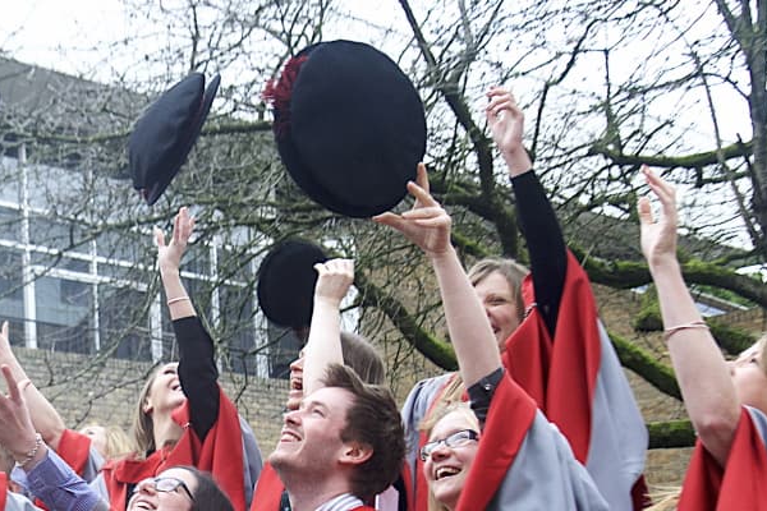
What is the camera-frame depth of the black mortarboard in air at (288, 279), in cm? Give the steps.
Edges: (302, 238), (274, 326)
Actual size across the view ~ 30.6 cm
Size in pixels = sqrt((302 - 274)**2 + (326 - 238)**2) = 92 px
Focal length ~ 1870 px
Distance = focal length * actual size / size in pixels = 1870 * 30.6 / 92 = 622.0 cm
